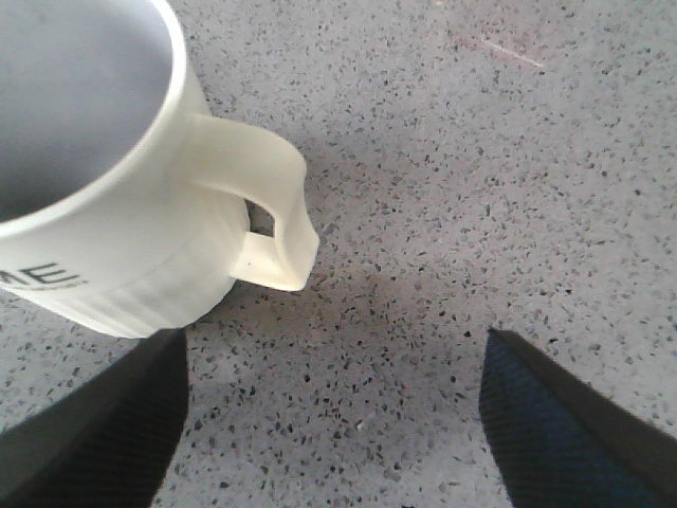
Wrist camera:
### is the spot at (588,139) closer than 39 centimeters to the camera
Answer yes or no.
Yes

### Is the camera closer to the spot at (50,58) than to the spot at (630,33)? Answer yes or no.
Yes

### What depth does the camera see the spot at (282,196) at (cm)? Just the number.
12.4

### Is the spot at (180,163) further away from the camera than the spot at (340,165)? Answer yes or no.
No

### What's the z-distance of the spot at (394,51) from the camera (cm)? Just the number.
23.9

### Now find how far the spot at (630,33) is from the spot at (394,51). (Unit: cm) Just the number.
10.7

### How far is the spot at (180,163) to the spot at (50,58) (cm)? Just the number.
7.8

